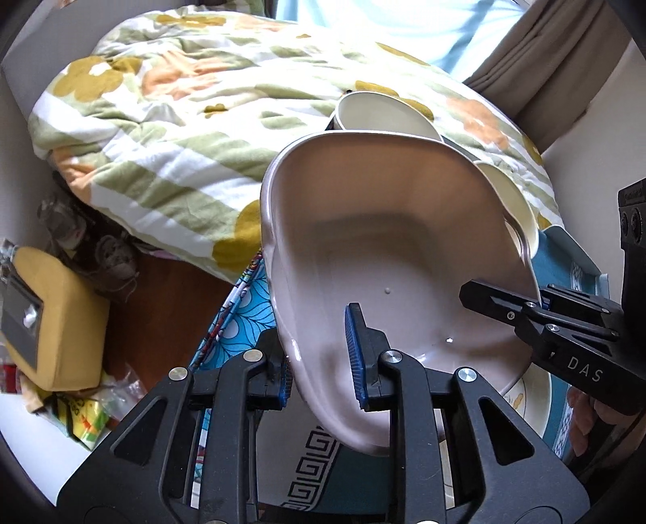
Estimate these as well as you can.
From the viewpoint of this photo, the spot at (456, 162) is 138 millimetres away.
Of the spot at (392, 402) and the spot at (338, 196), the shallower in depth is the spot at (392, 402).
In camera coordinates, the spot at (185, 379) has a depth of 62 millimetres.
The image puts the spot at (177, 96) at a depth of 481 millimetres.
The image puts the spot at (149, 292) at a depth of 788 millimetres.
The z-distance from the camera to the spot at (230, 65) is 556 millimetres.
